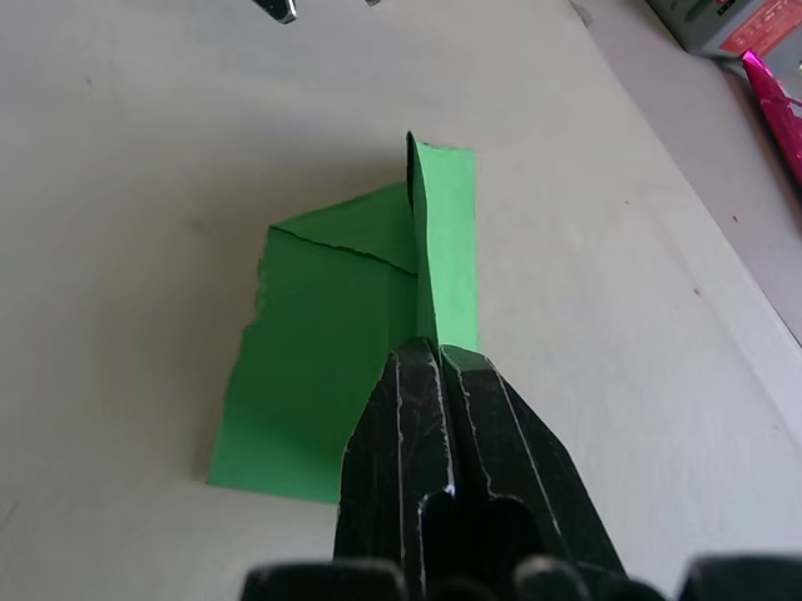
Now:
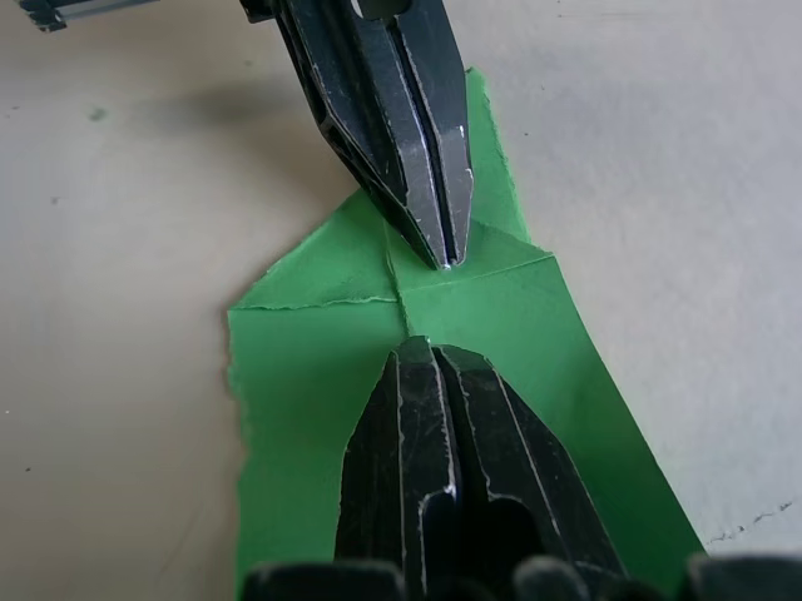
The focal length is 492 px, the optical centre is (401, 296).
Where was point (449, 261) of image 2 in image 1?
moved
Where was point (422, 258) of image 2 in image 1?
moved
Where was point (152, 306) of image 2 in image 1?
out of view
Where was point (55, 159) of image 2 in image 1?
out of view
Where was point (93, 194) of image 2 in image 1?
out of view
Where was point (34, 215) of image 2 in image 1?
out of view
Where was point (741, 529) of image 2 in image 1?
hidden
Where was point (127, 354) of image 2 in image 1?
out of view
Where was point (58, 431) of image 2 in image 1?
out of view
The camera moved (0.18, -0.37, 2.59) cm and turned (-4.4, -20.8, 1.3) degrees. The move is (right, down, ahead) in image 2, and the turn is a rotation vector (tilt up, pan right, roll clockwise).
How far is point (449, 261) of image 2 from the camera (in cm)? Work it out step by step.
In image 1: it moved, so can't triangulate
Depth ≈ 11.5 cm
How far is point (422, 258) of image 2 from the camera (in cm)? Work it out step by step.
In image 1: it moved, so can't triangulate
Depth ≈ 11.5 cm
